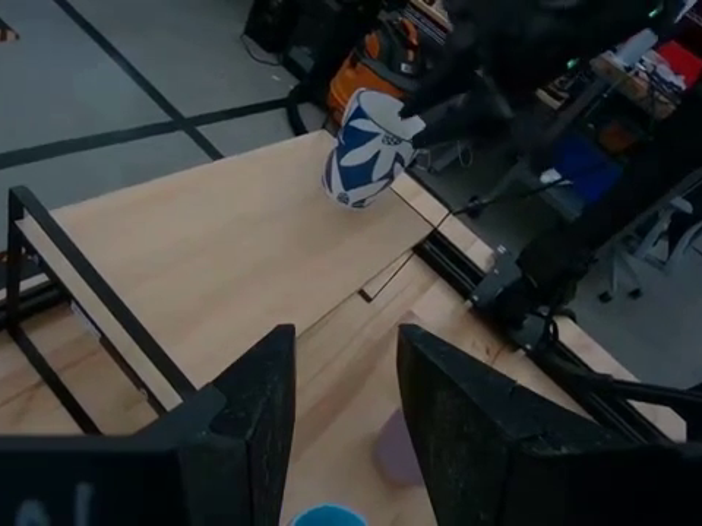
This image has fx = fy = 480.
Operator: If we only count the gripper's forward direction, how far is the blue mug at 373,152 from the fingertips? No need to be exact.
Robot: 41 cm
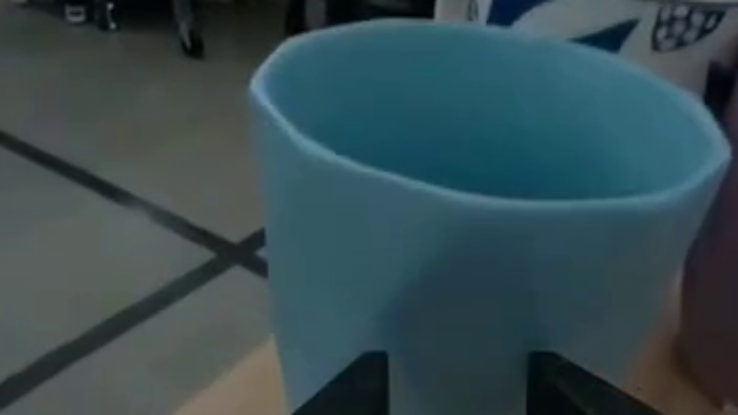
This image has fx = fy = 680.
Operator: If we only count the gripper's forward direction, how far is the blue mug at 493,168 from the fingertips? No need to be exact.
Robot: 7 cm
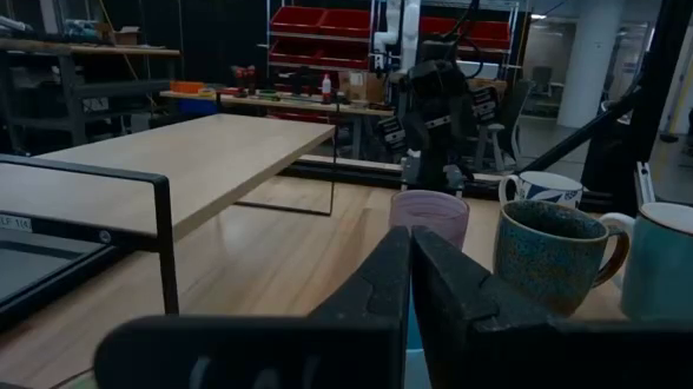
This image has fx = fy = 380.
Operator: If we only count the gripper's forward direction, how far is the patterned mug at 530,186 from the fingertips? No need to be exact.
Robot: 35 cm
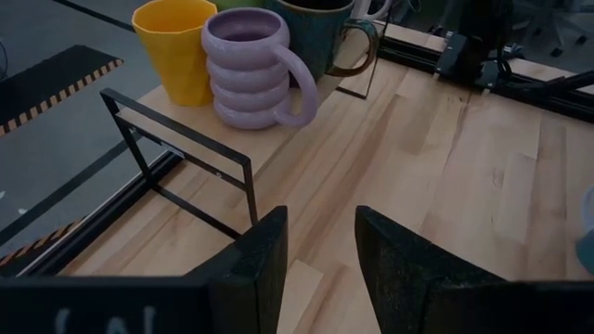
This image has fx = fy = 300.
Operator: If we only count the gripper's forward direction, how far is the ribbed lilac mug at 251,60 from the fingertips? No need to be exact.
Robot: 19 cm
